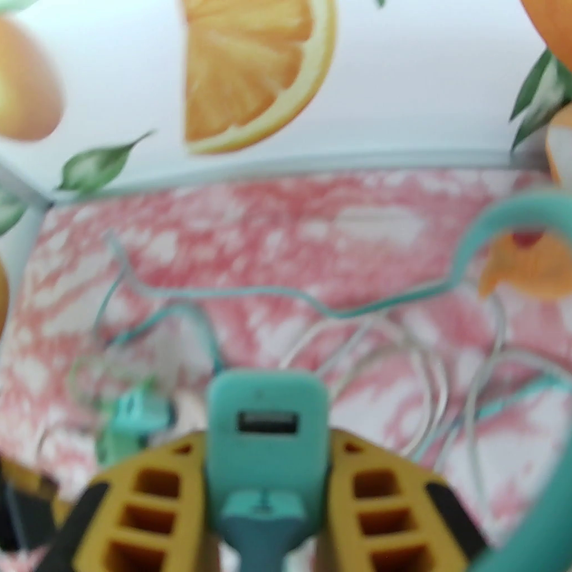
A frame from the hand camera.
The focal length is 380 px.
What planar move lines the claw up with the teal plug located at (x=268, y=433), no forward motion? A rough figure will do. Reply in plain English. The horizontal and vertical correction to target the teal plug located at (x=268, y=433) is 0 in to the left and 1 in up.
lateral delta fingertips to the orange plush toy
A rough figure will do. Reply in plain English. With respect to the gripper tips, the lateral displacement of the orange plush toy is 8 in to the right.
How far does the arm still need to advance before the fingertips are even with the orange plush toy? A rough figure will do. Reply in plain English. The approach depth from the fingertips to the orange plush toy is about 6 in.
